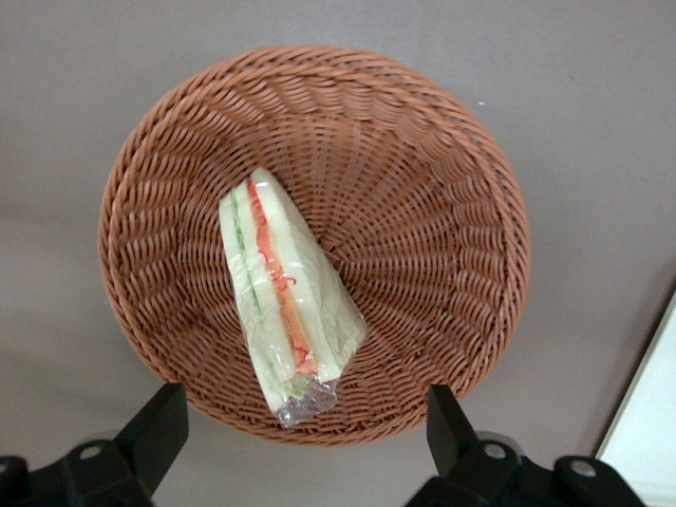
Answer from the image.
How much does the wrist need to advance for the fingertips to be even with the basket at pixel (402, 187)? Answer: 0.144 meters
How far must I translate sideways so my jaws align with the basket at pixel (402, 187)? Answer: 0.057 meters right
in my own camera frame should I move up or down so I'm pointing straight at the basket at pixel (402, 187) Answer: up
